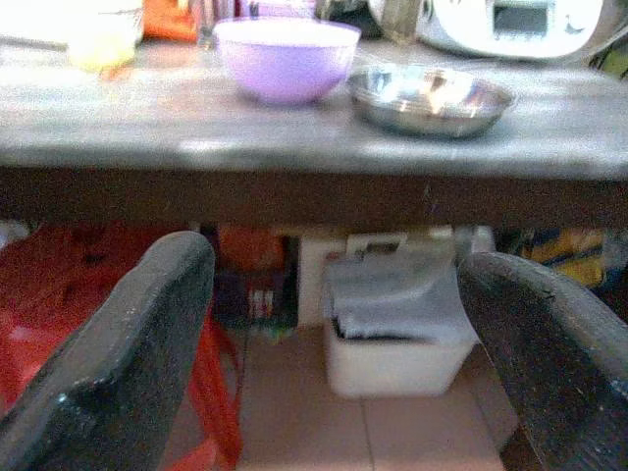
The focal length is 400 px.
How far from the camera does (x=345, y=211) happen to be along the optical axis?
358 millimetres

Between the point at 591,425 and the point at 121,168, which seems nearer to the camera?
the point at 591,425

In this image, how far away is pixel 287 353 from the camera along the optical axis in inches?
40.02

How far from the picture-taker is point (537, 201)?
36.3 centimetres

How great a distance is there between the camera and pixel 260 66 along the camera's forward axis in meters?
0.361

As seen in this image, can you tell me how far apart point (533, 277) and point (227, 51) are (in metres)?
0.377

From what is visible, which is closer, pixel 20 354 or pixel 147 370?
pixel 147 370

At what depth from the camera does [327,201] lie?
1.144 ft

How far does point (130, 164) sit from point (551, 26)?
2.308ft

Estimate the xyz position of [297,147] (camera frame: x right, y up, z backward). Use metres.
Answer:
(-0.016, 0.066, -0.308)

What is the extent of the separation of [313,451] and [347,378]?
164mm

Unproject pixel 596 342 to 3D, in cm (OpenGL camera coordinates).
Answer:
(4.4, -1.7, -6.3)

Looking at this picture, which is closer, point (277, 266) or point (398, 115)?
point (398, 115)

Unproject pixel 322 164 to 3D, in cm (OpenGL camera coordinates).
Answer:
(0.3, 5.5, -31.6)

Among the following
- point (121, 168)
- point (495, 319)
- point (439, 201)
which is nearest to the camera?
point (495, 319)

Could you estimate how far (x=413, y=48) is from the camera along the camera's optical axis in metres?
0.769

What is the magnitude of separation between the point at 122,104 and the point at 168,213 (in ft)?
0.376

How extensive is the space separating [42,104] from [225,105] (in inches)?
6.22

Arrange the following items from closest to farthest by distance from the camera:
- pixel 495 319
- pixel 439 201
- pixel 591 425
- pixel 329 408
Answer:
pixel 591 425 < pixel 495 319 < pixel 439 201 < pixel 329 408

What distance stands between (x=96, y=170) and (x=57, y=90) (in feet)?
0.487

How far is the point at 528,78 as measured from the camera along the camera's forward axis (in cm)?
60.9

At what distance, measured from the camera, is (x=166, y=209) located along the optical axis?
339 mm

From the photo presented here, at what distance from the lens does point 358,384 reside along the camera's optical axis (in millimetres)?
899
